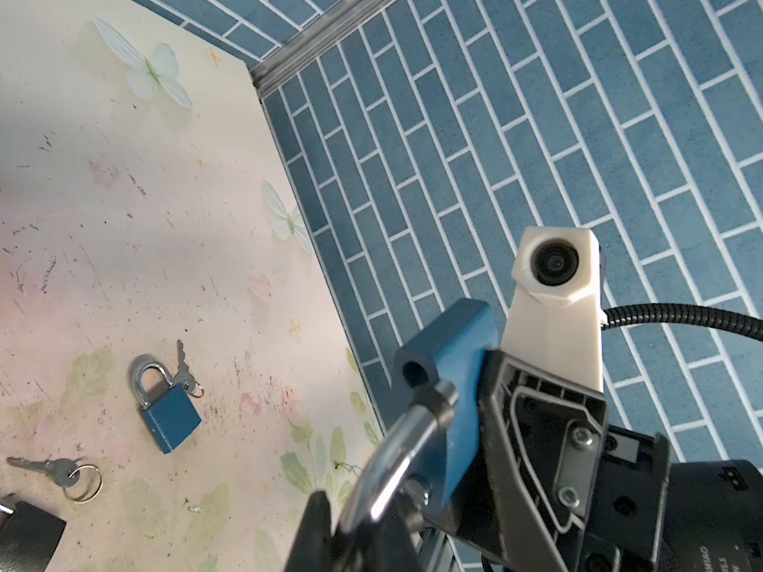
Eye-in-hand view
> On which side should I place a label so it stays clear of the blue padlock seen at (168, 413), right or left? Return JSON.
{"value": "right"}
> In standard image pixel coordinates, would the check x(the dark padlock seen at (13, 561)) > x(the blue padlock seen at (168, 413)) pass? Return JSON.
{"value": "no"}
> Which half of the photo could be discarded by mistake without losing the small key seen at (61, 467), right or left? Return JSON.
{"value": "right"}
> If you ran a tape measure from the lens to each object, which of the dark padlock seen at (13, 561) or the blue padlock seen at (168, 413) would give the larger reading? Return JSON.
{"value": "the blue padlock"}
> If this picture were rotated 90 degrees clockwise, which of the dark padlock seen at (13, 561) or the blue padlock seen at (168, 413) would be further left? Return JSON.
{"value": "the dark padlock"}
